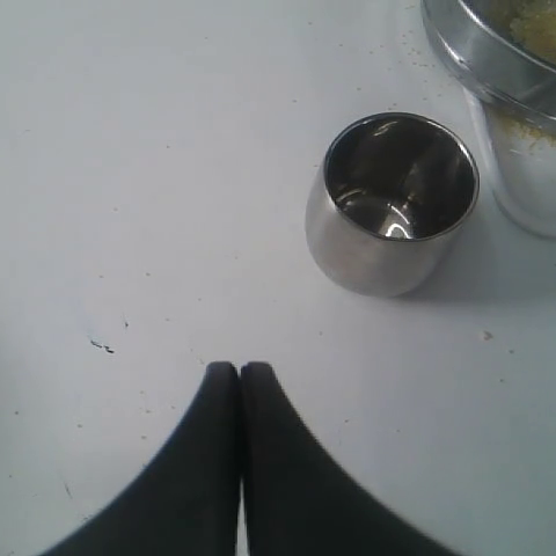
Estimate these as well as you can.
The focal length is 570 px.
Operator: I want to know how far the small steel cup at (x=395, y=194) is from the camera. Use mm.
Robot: Approximately 307 mm.
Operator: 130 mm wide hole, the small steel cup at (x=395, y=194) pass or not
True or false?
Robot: True.
